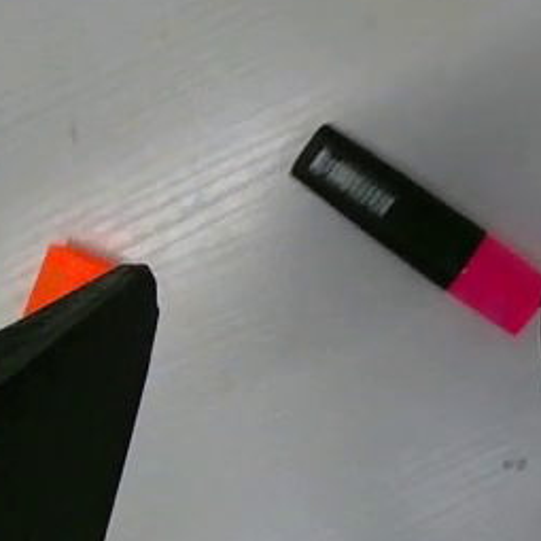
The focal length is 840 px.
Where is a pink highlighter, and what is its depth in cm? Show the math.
Position in the image: (404, 215)
Opposite edges: (401, 257), (440, 202)
Apparent size = sqrt((440 - 401)^2 + (257 - 202)^2) = 67 px
Physical size: about 2.5 cm
Depth = focal length * physical size / apparent size = 840 * 2.5 / 67 = 31.3 cm
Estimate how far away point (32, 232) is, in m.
0.31
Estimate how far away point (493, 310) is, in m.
0.31
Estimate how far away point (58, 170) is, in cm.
31.2
